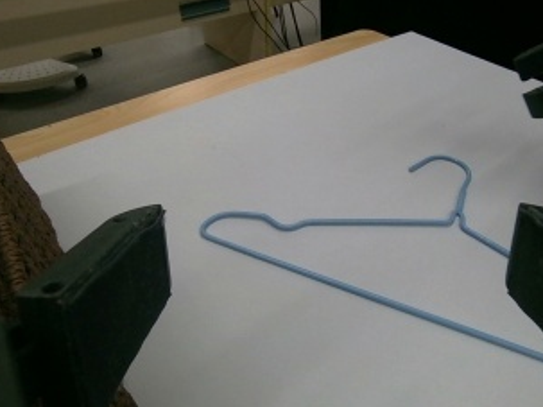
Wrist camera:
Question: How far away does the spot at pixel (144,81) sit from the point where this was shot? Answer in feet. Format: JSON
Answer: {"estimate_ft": 5.8}

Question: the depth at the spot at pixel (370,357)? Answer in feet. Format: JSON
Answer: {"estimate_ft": 0.8}

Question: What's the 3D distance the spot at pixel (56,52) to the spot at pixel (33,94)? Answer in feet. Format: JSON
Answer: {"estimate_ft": 1.6}

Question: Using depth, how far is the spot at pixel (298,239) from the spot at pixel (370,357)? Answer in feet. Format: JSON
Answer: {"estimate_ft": 0.4}

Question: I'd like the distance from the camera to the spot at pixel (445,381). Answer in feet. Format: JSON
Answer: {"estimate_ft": 0.8}

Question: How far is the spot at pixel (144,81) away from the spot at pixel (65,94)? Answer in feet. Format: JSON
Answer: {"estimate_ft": 1.1}

